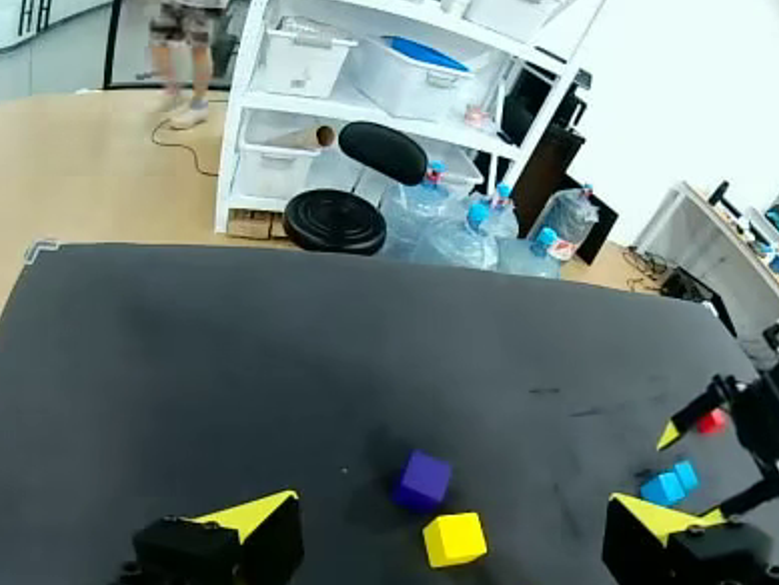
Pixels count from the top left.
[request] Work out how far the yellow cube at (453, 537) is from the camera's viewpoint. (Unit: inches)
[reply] Its depth is about 9.9 inches.
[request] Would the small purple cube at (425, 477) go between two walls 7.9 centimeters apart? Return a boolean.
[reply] true
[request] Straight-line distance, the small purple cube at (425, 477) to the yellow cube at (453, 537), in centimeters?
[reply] Straight line: 4.5 centimeters.
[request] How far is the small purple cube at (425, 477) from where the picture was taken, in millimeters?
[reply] 274 millimeters or so.
